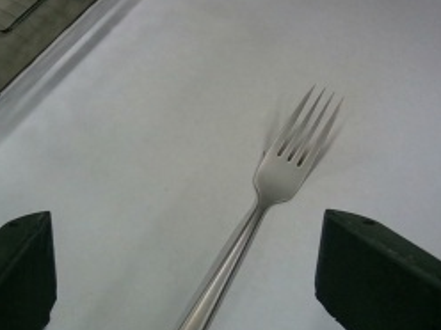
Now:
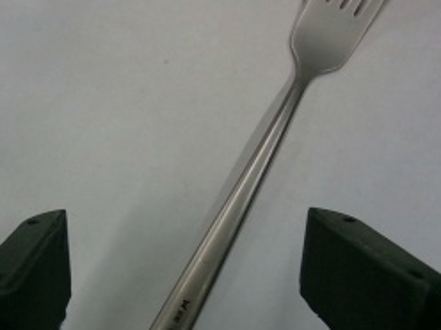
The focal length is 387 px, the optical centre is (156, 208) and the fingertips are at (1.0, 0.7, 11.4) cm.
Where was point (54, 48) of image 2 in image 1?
[88, 176]
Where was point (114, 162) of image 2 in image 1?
[124, 255]
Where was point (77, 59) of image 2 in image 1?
[103, 183]
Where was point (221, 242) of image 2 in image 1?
[200, 320]
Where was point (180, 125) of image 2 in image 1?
[173, 233]
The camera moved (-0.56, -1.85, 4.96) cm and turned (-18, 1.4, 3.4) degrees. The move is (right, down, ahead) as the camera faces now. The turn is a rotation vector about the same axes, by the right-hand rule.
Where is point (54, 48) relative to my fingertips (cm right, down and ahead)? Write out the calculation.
In image 1: (88, 176)
Lens distortion: small, but there's too little parallax to triangulate reliably
Depth by eye ≈ 14.3 cm
Right of the camera = (x − centre x) × depth ÷ focal length = (54 − 156) × 14.3 ÷ 387 = -3.8 cm
Down from the camera = (y − centre y) × depth ÷ focal length = (48 − 208) × 14.3 ÷ 387 = -5.9 cm
From the fingertips = (right, down, depth) − fingertips = (-3.8, -5.9, 14.3) − (1.0, 0.7, 11.4) = (-4.8, -6.6, 2.9) cm
Would the fingertips close on that exact spot? no
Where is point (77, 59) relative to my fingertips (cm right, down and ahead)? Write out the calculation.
In image 1: (103, 183)
Lens distortion: small
Without the rotation = (103, 183) rotated by (18, -1.4, -3.4) degrees = (84, 58)
Parallax in x = 84 − 77 = 7 px, too small to triangulate
Depth by eye ≈ 14.3 cm
Right of the camera = (x − centre x) × depth ÷ focal length = (77 − 156) × 14.3 ÷ 387 = -2.9 cm
Down from the camera = (y − centre y) × depth ÷ focal length = (59 − 208) × 14.3 ÷ 387 = -5.5 cm
From the fingertips = (right, down, depth) − fingertips = (-2.9, -5.5, 14.3) − (1.0, 0.7, 11.4) = (-3.9, -6.2, 2.9) cm
Would the fingertips close on that exact spot? no
